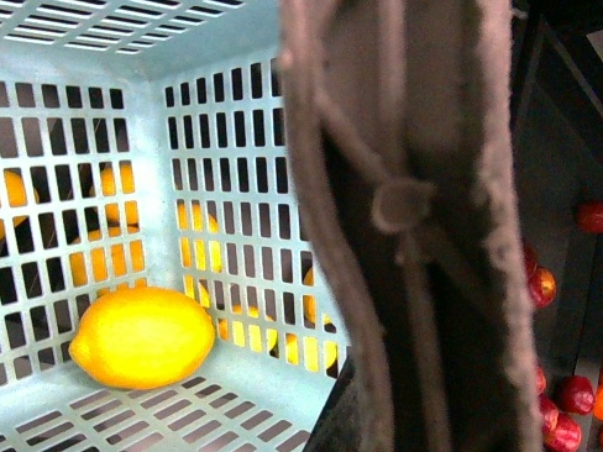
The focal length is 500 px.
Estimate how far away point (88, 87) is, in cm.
29.1
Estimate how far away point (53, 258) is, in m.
0.297
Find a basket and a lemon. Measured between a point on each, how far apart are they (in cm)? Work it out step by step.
Basket: pixel (183, 61), depth ≈ 29.2 cm
Lemon: pixel (142, 337), depth ≈ 29.0 cm
Difference in the image plane ≈ 16.6 cm
Depth difference = 29.2 − 29.0 = 0.2 cm
Straight-line distance = √(difference in the image plane² + depth difference²) = √(16.6² + 0.2²) = 16.6 cm
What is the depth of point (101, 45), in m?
0.271
